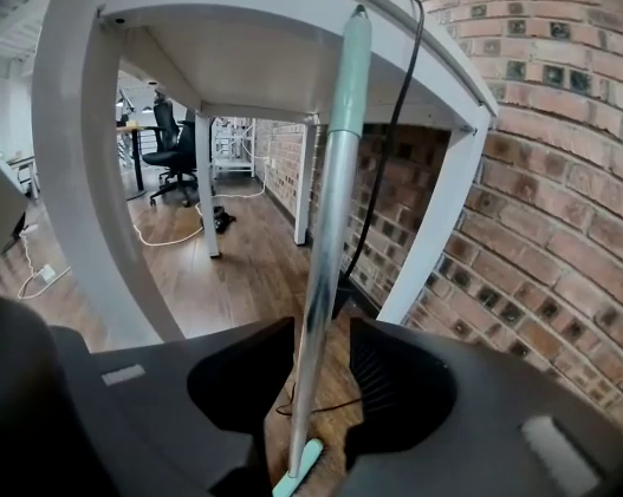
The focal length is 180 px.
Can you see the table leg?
yes

